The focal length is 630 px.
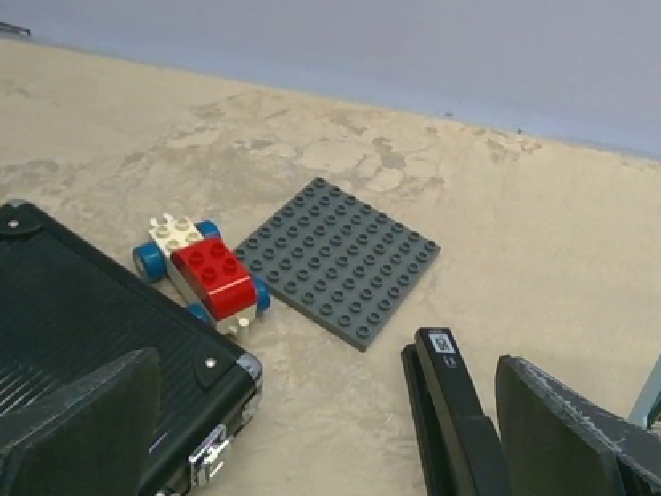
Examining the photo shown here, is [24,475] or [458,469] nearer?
[24,475]

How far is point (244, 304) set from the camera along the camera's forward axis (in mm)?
423

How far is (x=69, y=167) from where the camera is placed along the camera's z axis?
0.527 metres

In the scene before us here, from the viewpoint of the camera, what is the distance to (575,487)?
9.5 centimetres

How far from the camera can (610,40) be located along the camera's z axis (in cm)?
62.9

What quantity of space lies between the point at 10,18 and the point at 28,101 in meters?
0.149

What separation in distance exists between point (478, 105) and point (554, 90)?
0.082m

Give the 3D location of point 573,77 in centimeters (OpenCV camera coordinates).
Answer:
(26.1, -18.2, 66.2)

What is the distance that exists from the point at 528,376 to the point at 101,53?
640 millimetres

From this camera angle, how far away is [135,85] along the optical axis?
616 millimetres

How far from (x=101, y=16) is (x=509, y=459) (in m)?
0.648

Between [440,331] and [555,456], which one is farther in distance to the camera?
[440,331]

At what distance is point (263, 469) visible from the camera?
0.381 metres

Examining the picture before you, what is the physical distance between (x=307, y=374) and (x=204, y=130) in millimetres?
270

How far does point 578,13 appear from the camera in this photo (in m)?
0.612

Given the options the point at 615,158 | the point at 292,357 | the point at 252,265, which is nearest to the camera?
the point at 292,357

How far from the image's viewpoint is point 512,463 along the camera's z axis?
0.434ft

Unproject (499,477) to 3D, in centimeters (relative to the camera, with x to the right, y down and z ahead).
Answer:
(9.4, 12.8, 33.9)

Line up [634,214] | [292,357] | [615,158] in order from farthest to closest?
[615,158]
[634,214]
[292,357]

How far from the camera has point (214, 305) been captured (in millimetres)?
407

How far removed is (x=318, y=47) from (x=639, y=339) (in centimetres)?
42.1

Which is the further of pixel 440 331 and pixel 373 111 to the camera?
pixel 373 111

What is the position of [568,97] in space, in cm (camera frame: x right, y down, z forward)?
(26.3, -16.6, 68.0)
